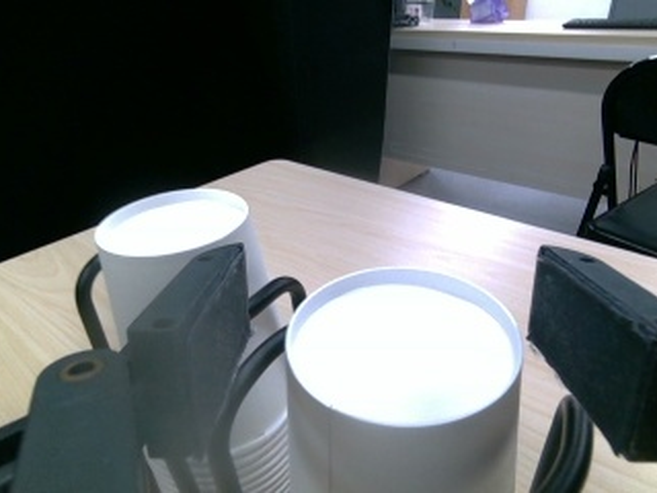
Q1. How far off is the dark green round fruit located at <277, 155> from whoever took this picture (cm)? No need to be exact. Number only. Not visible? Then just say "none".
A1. none

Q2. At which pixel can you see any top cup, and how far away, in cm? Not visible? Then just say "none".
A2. <403, 356>, 10 cm

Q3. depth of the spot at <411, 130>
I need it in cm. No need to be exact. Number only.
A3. 170

